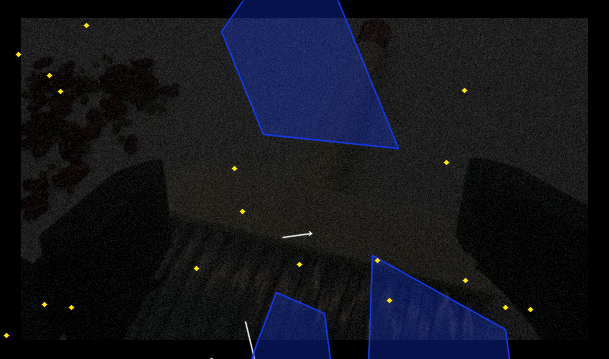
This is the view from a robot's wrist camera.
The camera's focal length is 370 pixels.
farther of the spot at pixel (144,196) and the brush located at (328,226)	The brush located at (328,226).
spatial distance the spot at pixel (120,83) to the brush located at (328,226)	197 millimetres.
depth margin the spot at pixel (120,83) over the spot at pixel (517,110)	46 millimetres.
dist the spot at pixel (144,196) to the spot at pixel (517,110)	211 millimetres.
